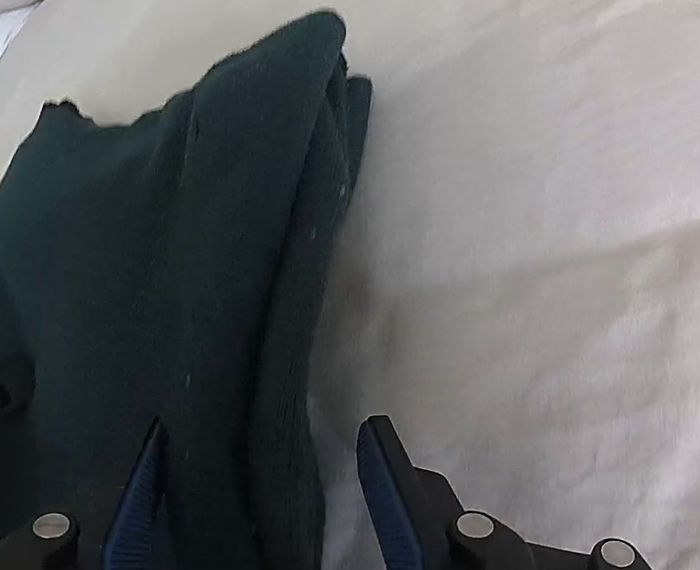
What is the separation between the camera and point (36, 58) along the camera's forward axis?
688 mm

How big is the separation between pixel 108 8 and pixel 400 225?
0.625m

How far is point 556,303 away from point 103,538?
0.432ft

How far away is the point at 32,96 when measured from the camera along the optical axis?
0.597m

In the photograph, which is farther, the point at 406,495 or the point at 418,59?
the point at 418,59

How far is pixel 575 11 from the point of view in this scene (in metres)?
0.193

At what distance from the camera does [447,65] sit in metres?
0.209

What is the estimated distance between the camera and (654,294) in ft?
0.428

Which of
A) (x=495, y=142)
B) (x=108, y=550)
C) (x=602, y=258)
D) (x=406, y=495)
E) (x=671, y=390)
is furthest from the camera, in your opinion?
(x=495, y=142)

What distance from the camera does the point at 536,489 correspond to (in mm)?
123

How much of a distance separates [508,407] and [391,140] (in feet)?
0.387

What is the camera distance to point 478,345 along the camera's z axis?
0.493 feet

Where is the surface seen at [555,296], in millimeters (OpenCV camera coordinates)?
(62, 3, 145)

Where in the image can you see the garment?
(179, 263)

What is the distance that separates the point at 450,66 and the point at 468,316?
118 mm

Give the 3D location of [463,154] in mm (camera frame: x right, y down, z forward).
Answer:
(44, -49, 186)

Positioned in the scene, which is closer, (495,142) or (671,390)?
(671,390)

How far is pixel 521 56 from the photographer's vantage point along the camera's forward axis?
0.195 m
